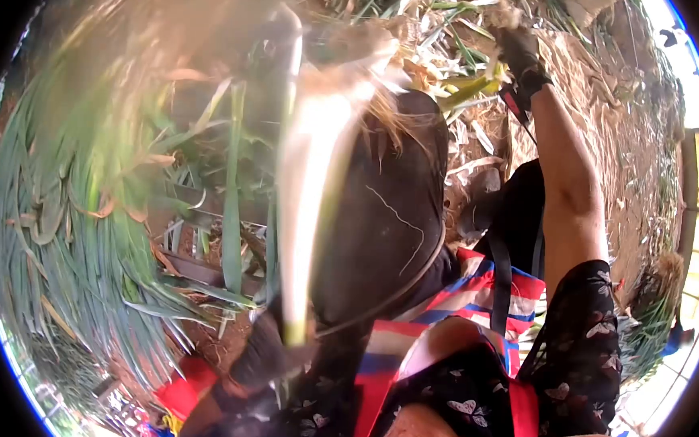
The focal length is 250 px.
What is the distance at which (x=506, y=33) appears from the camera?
9.96 inches

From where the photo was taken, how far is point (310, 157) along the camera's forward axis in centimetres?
23.8

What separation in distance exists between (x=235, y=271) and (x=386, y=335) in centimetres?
28.9

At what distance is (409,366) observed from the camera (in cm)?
19.2

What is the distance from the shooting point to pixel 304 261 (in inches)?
9.92

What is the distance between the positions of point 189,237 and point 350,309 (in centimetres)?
68.7

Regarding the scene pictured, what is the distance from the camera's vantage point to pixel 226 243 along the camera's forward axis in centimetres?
38.9

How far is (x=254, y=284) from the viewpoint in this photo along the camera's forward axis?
42.7 centimetres

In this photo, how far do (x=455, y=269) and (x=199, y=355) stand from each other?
1.081 meters

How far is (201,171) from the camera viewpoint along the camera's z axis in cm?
69.1

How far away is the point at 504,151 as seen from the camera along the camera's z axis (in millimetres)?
725

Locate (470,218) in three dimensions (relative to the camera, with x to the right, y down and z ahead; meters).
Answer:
(0.394, 0.002, 0.739)

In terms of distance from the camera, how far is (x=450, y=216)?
75.3 centimetres

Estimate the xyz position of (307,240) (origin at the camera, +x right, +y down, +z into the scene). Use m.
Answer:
(-0.044, 0.022, 0.251)

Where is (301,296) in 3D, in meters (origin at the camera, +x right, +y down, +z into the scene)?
(-0.052, 0.085, 0.256)
